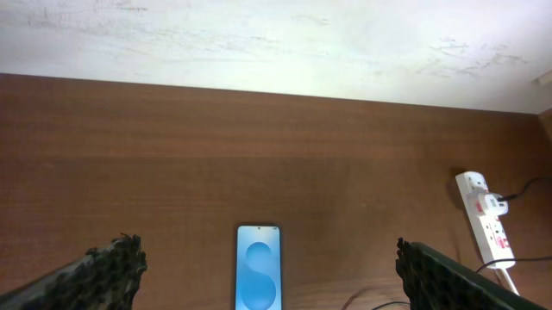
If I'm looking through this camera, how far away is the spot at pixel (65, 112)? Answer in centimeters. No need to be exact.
Around 47 cm.

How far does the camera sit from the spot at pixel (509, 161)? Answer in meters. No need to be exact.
I'd say 0.74 m.

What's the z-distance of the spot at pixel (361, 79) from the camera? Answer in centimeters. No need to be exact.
It's roughly 60 cm from the lens.

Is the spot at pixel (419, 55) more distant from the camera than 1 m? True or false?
False.

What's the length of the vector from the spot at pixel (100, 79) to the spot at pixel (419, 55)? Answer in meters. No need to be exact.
About 0.60 m.

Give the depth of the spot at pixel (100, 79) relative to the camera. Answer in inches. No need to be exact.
I'd estimate 20 in.

